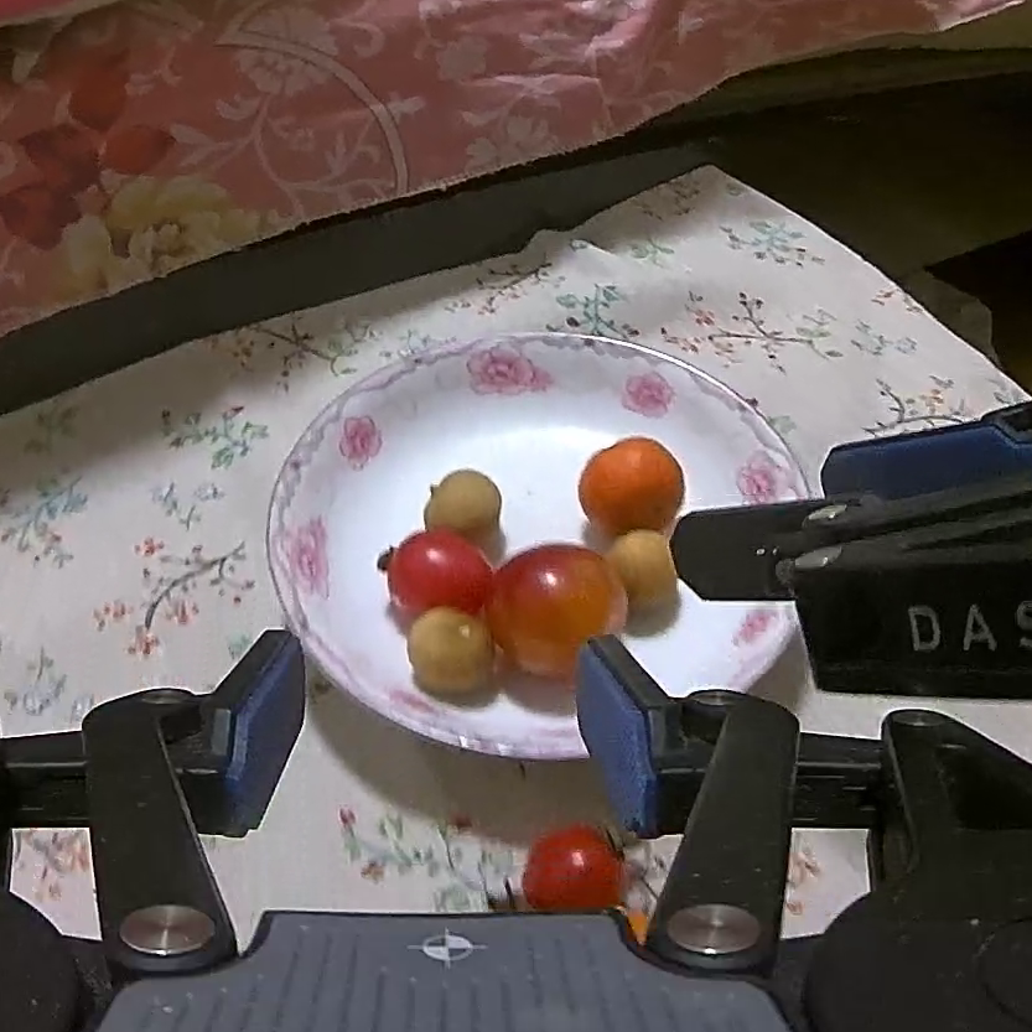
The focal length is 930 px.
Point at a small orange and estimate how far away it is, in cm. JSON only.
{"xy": [631, 483], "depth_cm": 30.2}
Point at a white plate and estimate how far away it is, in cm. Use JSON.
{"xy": [520, 411], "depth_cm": 36.2}
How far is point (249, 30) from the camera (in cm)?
35.3
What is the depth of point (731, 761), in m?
0.090
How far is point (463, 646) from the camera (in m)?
0.269
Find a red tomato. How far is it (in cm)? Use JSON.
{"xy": [437, 568], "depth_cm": 28.7}
